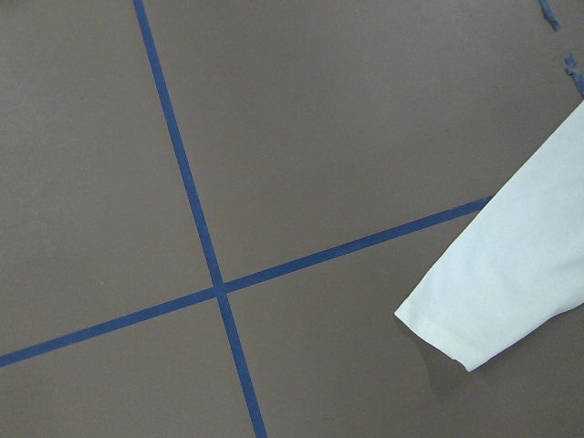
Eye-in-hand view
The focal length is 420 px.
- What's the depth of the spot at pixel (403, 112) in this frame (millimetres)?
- ~423 millimetres
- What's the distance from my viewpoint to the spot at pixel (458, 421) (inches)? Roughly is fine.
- ~15 inches
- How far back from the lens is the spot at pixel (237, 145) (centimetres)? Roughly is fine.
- ~42 centimetres
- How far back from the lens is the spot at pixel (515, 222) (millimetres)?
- ~400 millimetres
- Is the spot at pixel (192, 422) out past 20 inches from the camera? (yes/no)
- no
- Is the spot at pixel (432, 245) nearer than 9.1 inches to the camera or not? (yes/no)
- no
